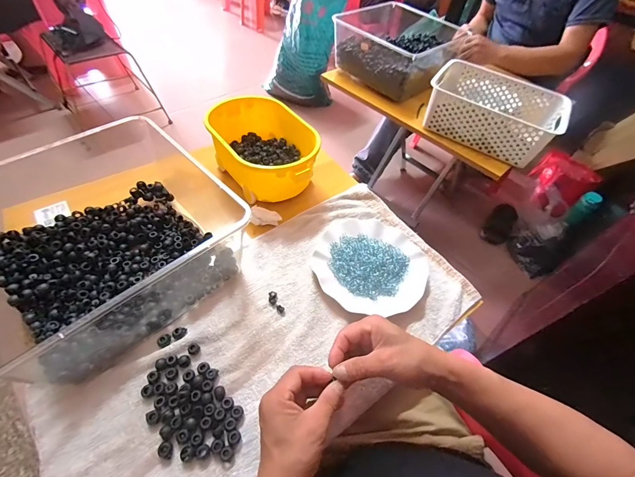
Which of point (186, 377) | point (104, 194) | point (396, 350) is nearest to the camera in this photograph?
point (396, 350)

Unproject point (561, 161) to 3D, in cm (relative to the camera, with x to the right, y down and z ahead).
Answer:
(102.5, -32.5, 131.4)

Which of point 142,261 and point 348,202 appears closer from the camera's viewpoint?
point 142,261

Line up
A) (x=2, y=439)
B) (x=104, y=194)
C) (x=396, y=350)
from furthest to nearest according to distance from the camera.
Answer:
(x=2, y=439) → (x=104, y=194) → (x=396, y=350)

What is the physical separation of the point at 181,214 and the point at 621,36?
1.734 m

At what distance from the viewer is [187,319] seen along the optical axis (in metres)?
0.448

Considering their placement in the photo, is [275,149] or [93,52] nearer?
[275,149]

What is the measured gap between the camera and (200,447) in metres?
0.353

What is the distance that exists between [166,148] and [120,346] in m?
1.437

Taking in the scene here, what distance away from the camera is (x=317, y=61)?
62.13 inches

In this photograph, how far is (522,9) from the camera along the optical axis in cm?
107.9

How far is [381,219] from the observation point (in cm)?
60.5

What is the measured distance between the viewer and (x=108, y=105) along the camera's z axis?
1.615 m

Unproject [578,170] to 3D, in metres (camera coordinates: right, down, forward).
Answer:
(1.091, -0.287, 1.309)

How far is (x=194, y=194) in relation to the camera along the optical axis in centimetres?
60.8

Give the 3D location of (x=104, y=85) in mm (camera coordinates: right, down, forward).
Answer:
(-1356, -971, 1977)

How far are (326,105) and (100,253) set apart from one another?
158.4 cm

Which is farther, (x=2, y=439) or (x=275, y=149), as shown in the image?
(x=2, y=439)

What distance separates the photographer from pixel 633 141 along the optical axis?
1.199 meters

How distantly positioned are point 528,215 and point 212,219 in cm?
123.2

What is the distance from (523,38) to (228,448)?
4.846 feet

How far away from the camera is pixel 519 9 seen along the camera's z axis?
3.565ft

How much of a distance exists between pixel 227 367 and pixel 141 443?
119 mm
